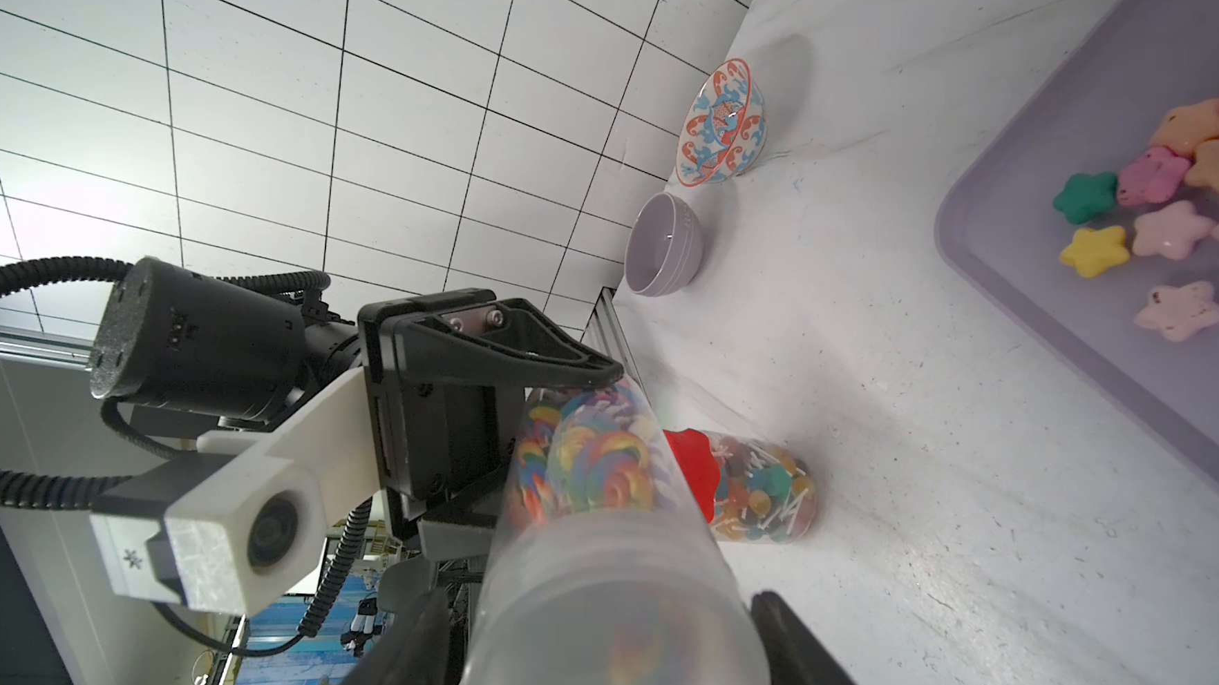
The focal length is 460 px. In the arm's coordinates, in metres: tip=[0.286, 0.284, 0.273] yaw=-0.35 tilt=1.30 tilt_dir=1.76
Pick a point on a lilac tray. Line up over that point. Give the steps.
Lilac tray: pixel (1137, 362)
Spot straight below the gripper: (1121, 629)
Gap right in the picture ≈ 0.048 m
Gap up in the picture ≈ 0.099 m
Picture right, in the arm's axes = (cos(yaw), sin(yaw)) = (cos(-0.35), sin(-0.35)) = (0.939, -0.343)
Picture up, in the arm's axes = (-sin(yaw), cos(yaw)) = (0.343, 0.939)
Move = gap right * picture right + gap up * picture up = 0.048 * (0.939, -0.343) + 0.099 * (0.343, 0.939) = (0.079, 0.076) m
New position = tip + move = (0.286, 0.284) + (0.079, 0.076) = (0.365, 0.360) m
Distance to move = sqrt(0.079^2 + 0.076^2) = 0.110 m
Lined up already (within 0.02 m)? 0.110 >= 0.02, so no
